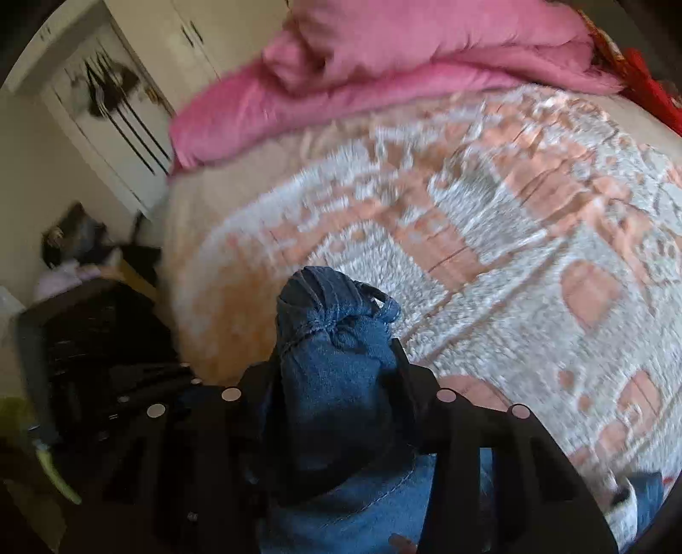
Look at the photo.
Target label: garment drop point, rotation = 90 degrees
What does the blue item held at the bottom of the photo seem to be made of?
It seems to be made of denim fabric.

Find the distance between the spot at (249, 231) and the camera. Roughly is fine.
27 cm

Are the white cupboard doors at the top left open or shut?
The white cupboard doors are shut.

Need depth of the pink quilt located at (404, 63) from the camera. Roughly is fine.
25 cm

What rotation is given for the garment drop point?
The rotation given is 90 degrees.

Depth to the spot located at (336, 353), please. Roughly is fine.
11 cm

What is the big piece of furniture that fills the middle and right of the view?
A bed

